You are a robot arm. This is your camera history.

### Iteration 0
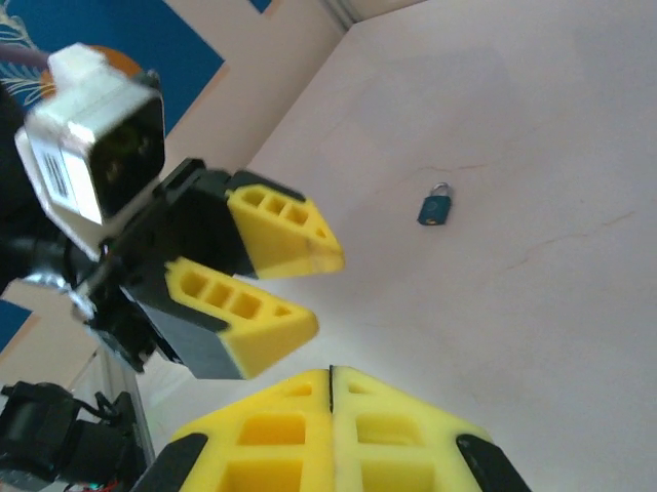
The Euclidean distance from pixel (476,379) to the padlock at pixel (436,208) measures 6 inches.

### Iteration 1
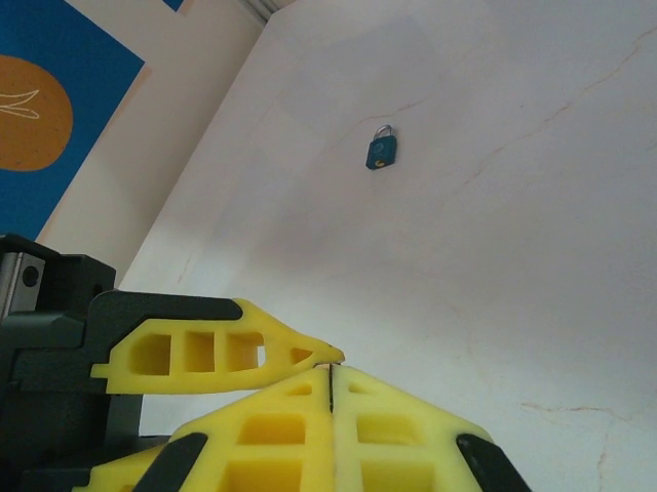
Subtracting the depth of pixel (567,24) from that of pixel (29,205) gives 13 inches.
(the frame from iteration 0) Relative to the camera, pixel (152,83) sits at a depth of 6 inches.
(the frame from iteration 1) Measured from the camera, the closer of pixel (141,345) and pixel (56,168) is pixel (141,345).
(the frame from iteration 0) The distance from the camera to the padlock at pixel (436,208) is 14 inches.
